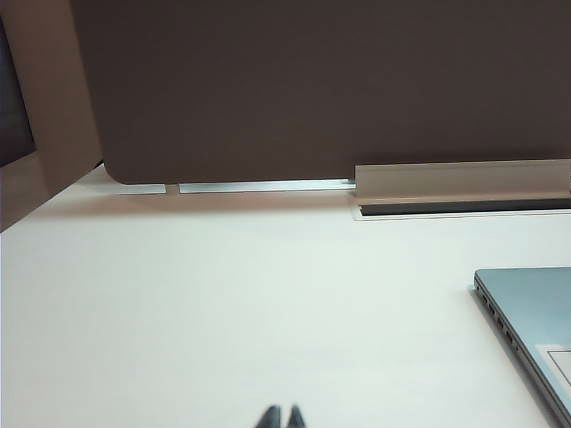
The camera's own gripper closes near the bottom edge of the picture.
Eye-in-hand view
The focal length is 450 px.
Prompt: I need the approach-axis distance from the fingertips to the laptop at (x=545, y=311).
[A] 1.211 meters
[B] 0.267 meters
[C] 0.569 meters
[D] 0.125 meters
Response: [B] 0.267 meters

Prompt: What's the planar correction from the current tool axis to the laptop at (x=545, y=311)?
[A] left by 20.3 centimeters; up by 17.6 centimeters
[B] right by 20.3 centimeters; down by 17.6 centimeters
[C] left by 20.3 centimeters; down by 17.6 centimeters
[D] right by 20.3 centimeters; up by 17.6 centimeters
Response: [B] right by 20.3 centimeters; down by 17.6 centimeters

